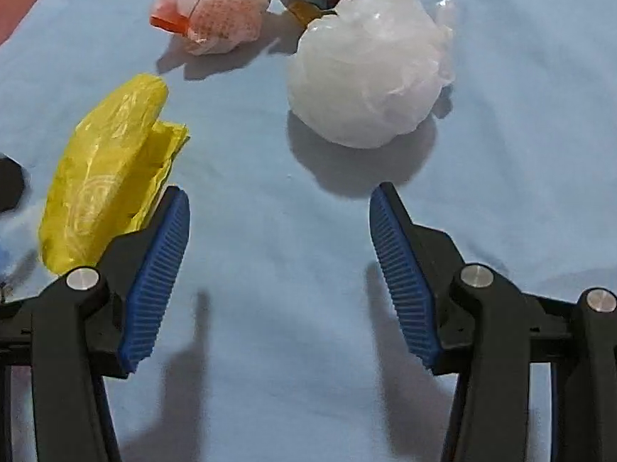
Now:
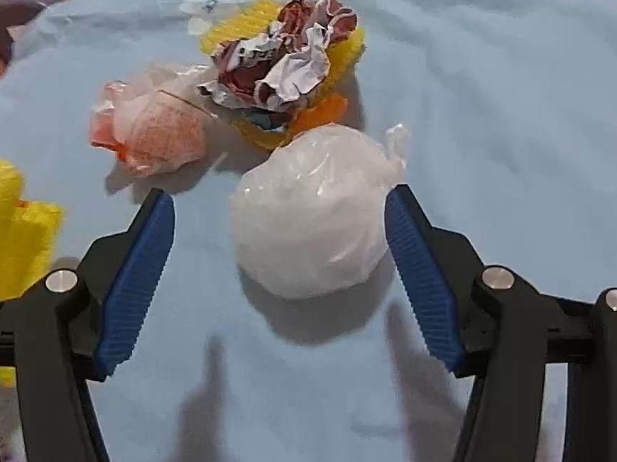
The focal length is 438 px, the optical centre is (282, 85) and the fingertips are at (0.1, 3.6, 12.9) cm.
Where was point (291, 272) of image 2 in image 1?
[345, 111]
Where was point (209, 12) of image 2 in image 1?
out of view
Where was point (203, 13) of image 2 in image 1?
out of view
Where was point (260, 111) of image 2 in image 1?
out of view
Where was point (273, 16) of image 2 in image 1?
out of view
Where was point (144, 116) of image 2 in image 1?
out of view
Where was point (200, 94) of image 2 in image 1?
out of view
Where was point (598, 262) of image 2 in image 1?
[616, 153]
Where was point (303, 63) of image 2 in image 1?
out of view
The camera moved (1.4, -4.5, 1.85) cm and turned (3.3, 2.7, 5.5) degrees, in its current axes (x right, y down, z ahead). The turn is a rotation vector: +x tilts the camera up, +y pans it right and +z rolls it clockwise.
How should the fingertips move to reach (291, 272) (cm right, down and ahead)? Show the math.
In image 1: (345, 111)
Lens distortion: too large to triangulate
Depth by eye ≈ 13.2 cm
Right of the camera ≈ 0.3 cm
Down from the camera ≈ 6.0 cm
Offset = (right, down, depth) - fingertips = (0.3, 6.0, 13.2) - (0.1, 3.6, 12.9) = (0.2, 2.4, 0.3) cm
Between the fingers? no
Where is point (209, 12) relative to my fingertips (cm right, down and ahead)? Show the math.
In image 1: out of view, so can't triangulate
Depth by eye ≈ 30.2 cm
Right of the camera ≈ -5.1 cm
Down from the camera ≈ -5.2 cm
Offset = (right, down, depth) - fingertips = (-5.1, -5.2, 30.2) - (0.1, 3.6, 12.9) = (-5.2, -8.8, 17.3) cm
Between the fingers? no
